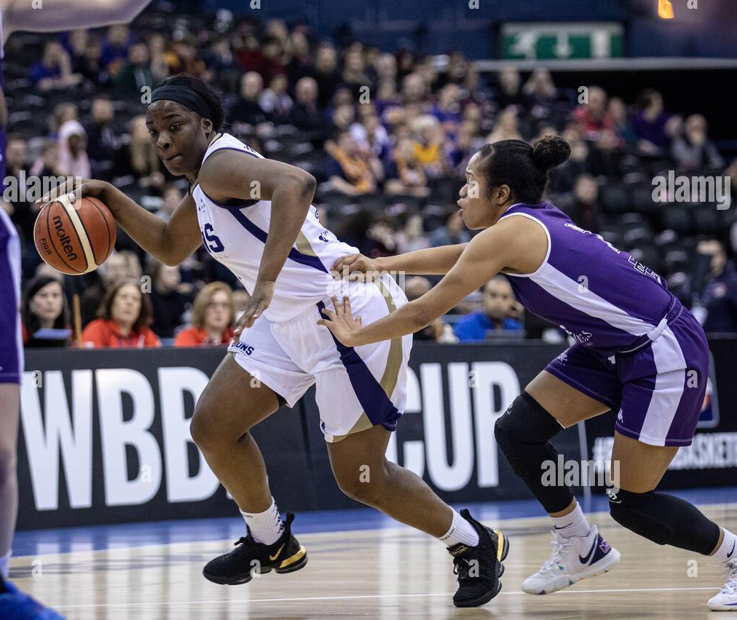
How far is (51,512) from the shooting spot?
8.55 meters

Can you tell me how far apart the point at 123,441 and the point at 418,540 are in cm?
206

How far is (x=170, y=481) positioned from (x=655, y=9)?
14.1 m

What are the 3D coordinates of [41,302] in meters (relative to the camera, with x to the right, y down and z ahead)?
(-2.18, -0.05, 9.11)

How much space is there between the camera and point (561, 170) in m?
16.3

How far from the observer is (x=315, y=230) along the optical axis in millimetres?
5224

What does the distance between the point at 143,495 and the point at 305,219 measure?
440 cm

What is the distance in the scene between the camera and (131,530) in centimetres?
856

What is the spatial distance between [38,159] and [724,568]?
25.9 ft

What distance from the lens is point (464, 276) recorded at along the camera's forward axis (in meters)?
4.82

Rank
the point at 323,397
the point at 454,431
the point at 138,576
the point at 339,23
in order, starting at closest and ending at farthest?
the point at 323,397, the point at 138,576, the point at 454,431, the point at 339,23

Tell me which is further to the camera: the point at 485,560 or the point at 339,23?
the point at 339,23

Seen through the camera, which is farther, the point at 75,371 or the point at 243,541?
the point at 75,371

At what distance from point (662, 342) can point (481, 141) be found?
11.5m

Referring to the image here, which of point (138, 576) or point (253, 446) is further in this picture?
point (138, 576)

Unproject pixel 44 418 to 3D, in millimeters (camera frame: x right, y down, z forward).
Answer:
(-2001, 671, 8437)

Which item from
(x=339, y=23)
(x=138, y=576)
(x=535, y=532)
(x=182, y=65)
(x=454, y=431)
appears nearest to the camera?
(x=138, y=576)

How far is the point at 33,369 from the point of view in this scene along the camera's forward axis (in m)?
8.49

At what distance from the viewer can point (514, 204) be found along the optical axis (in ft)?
17.1

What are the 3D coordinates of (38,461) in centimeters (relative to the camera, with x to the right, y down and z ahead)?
(-203, 93, 840)

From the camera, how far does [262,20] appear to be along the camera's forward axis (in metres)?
18.4

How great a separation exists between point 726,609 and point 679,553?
221cm

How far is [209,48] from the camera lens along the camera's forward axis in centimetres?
1638
